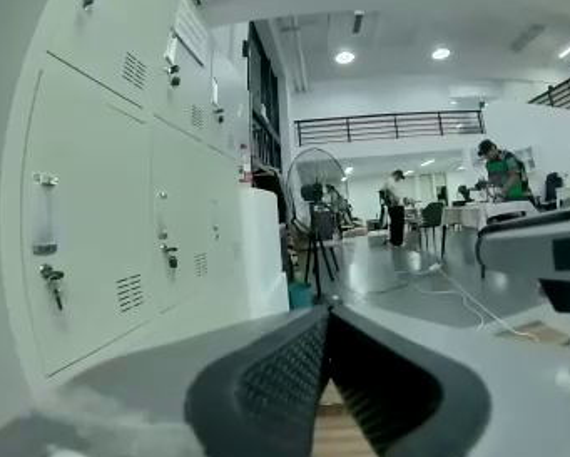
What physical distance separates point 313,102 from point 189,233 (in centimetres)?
527.5

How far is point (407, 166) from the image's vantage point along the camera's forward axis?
4.68 meters

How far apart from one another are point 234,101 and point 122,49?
0.70 meters

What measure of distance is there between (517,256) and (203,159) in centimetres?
81.0

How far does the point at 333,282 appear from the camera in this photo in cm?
292.9

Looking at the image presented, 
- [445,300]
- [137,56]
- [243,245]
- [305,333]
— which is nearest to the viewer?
[305,333]

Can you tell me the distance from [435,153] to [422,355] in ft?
18.34

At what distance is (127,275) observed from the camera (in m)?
0.46

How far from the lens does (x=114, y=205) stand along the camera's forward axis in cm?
43.2

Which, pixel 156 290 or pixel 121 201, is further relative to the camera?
pixel 156 290

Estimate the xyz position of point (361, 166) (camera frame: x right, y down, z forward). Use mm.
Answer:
(1587, -1260, 4945)

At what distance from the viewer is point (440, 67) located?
414.0 centimetres

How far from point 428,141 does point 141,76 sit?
17.571 ft

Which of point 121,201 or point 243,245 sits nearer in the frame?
point 121,201

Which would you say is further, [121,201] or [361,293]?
[361,293]

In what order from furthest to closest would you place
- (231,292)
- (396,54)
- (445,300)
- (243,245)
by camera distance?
(396,54), (445,300), (243,245), (231,292)

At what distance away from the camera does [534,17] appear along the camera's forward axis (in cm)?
105.2

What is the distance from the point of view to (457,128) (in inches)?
171.98

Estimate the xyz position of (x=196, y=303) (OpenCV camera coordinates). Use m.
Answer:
(-0.245, 0.211, 0.702)

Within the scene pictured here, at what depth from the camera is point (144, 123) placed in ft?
1.64

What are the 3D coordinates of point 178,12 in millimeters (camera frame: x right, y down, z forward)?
(-335, -595, 548)

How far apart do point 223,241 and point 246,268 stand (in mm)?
266

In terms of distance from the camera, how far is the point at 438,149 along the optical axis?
14.486 feet
